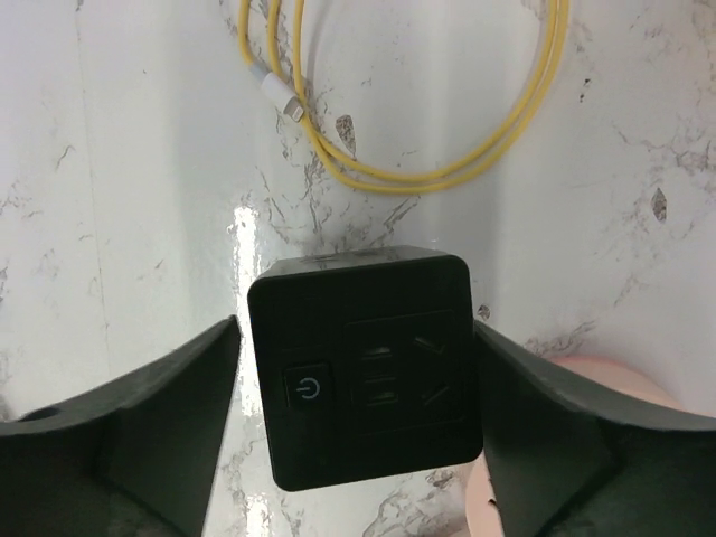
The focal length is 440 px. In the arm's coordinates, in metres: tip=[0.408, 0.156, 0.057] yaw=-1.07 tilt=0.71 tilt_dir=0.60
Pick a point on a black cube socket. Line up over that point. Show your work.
Black cube socket: pixel (364, 380)
Spot straight below the gripper: (350, 330)
Error right in the image ≈ 0.006 m
Error up in the image ≈ -0.003 m
Image right, in the arm's axes = (cos(yaw), sin(yaw)) = (cos(-1.07), sin(-1.07)) = (0.480, -0.877)
Image up, in the arm's axes = (-sin(yaw), cos(yaw)) = (0.877, 0.480)
Move = error right × image right + error up × image up = 0.006 × (0.480, -0.877) + (-0.003) × (0.877, 0.480) = (0.000, -0.007) m
Goal = tip + move = (0.408, 0.156) + (0.000, -0.007) = (0.408, 0.149) m
Length of the move = √(0.000² + (-0.007)²) = 0.007 m
Already lined up (within 0.02 m)? 0.007 < 0.02, so yes
